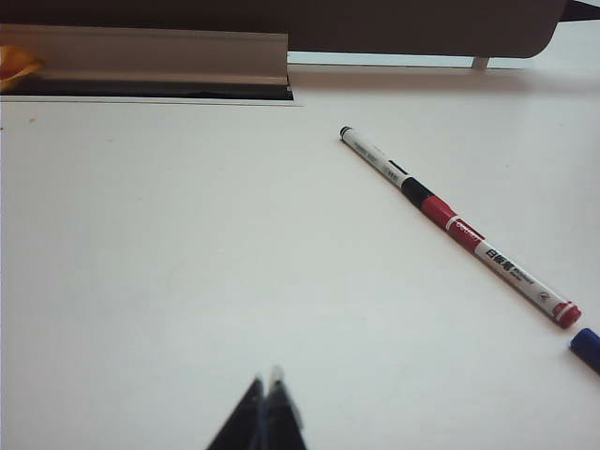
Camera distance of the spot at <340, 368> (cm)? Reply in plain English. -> The range from the camera to the spot at <340, 368> is 25 cm.
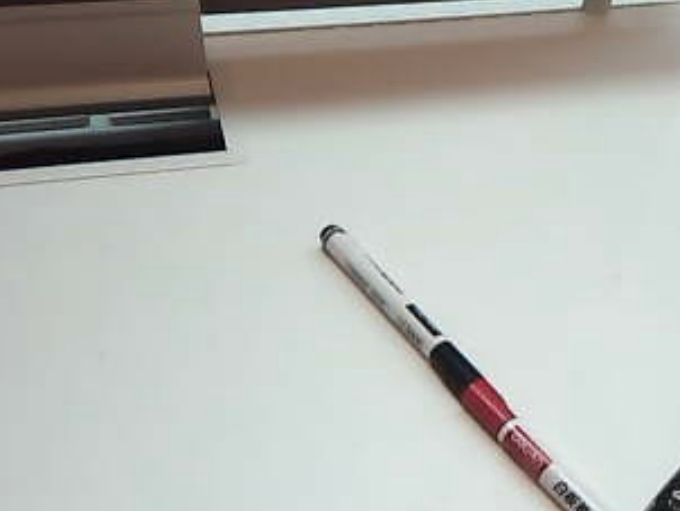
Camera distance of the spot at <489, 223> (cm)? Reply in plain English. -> The range from the camera to the spot at <489, 223> is 64 cm.
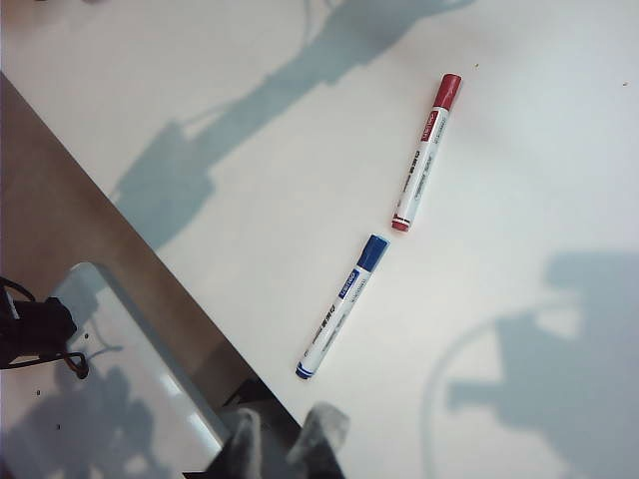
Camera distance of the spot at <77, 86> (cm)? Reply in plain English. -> The range from the camera to the spot at <77, 86> is 58 cm.
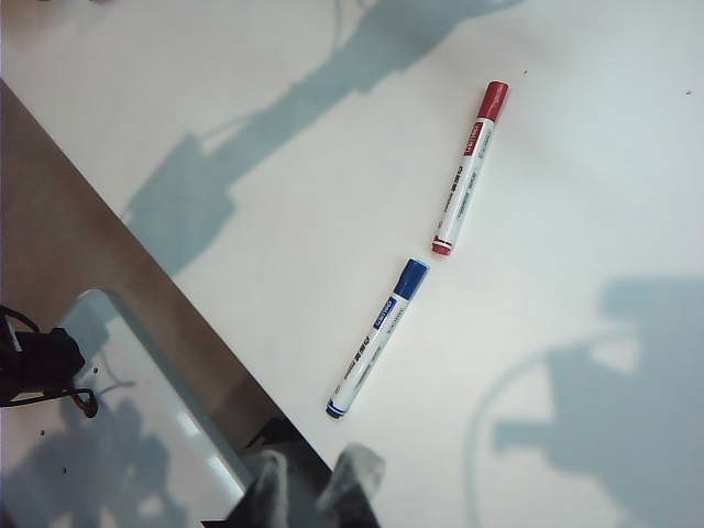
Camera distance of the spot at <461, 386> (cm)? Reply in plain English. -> The range from the camera to the spot at <461, 386> is 39 cm.
